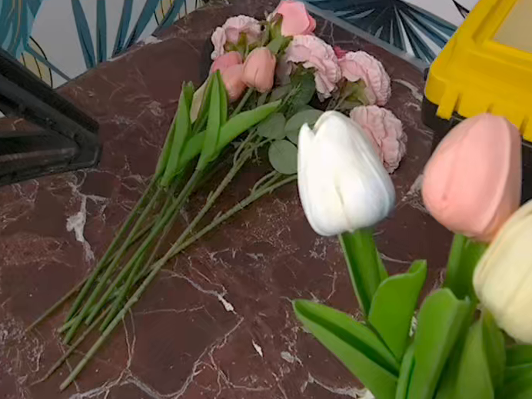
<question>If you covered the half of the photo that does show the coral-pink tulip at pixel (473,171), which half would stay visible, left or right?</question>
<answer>Left.</answer>
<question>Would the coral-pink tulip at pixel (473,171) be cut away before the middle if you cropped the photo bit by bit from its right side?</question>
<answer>Yes.</answer>
